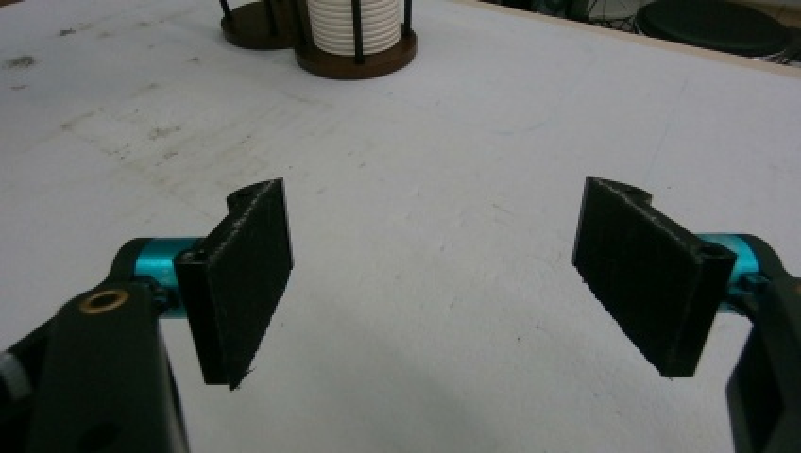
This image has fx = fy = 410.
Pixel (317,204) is 0 centimetres above the table.
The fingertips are 7 centimetres off the table.
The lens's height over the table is 16 centimetres.
